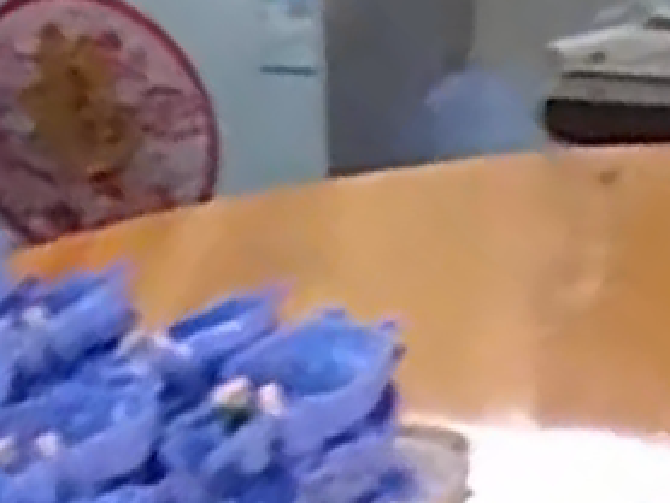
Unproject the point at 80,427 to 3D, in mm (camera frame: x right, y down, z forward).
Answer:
(-87, 61, 592)

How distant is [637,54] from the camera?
1.227 meters

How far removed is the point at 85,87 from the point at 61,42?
2.35 inches

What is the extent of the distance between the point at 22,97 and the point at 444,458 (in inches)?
50.58

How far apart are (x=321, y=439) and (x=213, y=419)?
0.040m

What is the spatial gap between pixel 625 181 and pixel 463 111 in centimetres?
90.9

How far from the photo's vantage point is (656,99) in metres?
1.248

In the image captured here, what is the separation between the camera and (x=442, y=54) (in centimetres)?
232.2

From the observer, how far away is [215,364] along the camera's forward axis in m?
0.632

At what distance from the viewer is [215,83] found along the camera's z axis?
171.3 centimetres

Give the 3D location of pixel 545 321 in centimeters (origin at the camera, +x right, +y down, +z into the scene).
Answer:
(10.6, 3.5, 83.5)

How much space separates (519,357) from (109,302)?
0.226 metres

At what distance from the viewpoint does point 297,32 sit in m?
1.717

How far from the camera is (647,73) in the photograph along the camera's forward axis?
1.235 m

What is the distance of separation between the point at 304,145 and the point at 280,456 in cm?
123.1

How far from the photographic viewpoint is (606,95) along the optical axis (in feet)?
4.051

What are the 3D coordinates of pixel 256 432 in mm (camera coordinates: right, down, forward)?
(-27, 62, 583)

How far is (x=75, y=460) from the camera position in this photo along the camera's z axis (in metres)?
0.553
